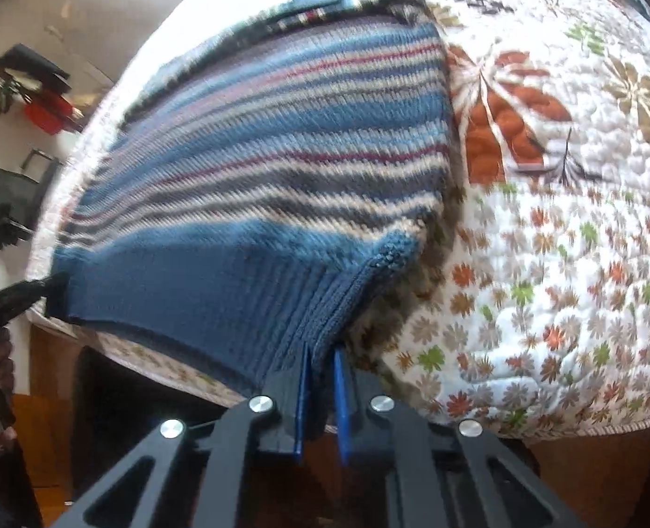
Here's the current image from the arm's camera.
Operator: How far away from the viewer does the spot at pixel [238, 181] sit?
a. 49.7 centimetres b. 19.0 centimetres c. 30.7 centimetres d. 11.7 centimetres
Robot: b. 19.0 centimetres
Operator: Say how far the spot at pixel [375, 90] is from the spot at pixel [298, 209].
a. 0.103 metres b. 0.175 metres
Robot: a. 0.103 metres
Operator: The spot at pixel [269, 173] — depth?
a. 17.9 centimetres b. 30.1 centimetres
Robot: a. 17.9 centimetres
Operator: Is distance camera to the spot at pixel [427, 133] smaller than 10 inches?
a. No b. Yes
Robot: b. Yes
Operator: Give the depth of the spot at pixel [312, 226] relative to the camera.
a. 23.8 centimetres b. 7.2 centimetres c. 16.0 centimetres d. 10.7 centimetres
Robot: c. 16.0 centimetres
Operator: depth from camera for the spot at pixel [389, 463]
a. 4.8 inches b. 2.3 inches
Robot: b. 2.3 inches
